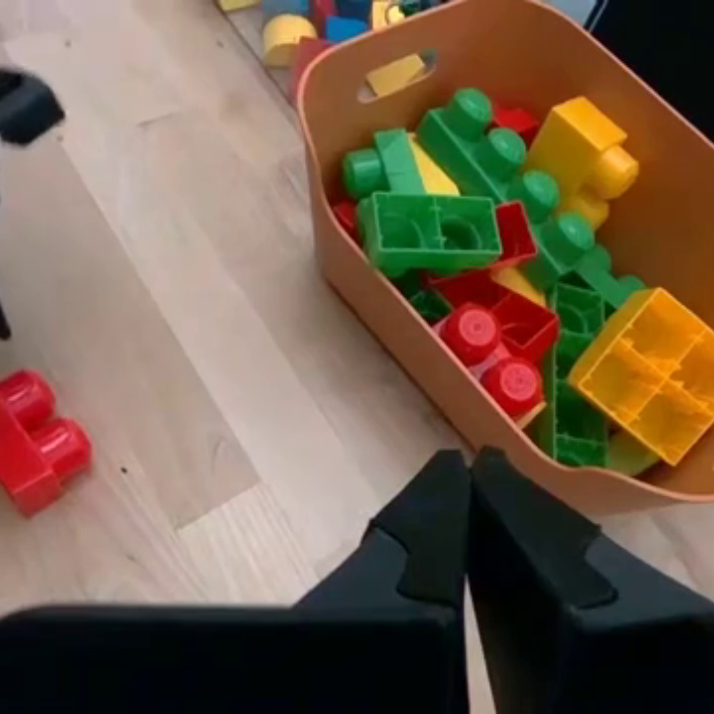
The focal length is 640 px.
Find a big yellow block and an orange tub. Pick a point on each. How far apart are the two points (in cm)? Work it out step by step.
Big yellow block: pixel (657, 373), depth ~ 31.9 cm
Orange tub: pixel (697, 231), depth ~ 36.4 cm
Difference across the image ~ 9.0 cm
Depth difference = 36.4 - 31.9 = 4.5 cm
Distance = sqrt(difference across the image**2 + depth difference**2) = sqrt(9.0**2 + 4.5**2) = 10.1 cm
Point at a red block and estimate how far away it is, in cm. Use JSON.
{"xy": [32, 445], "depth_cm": 28.9}
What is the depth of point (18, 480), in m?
0.282
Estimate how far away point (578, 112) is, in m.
0.367
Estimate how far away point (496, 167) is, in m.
0.368
